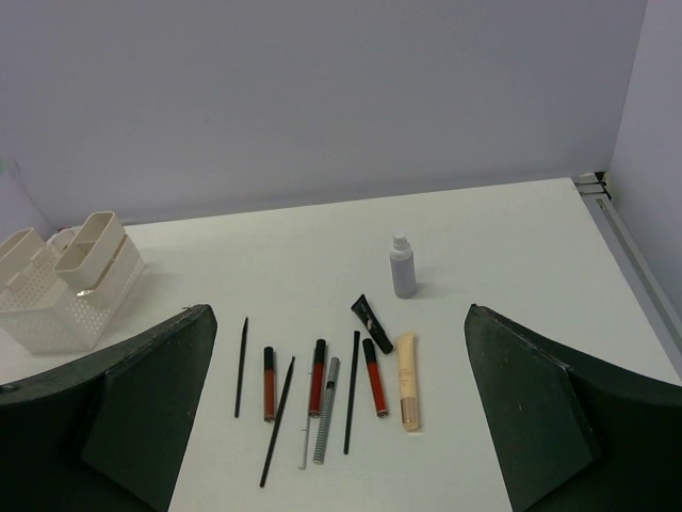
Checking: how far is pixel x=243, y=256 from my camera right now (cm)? 73.9
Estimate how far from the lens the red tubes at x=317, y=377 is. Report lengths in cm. 50.5
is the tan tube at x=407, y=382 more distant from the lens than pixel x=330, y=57 No.
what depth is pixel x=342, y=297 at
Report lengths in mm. 612
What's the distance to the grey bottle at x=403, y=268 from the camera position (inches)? 21.5
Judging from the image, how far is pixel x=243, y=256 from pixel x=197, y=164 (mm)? 233
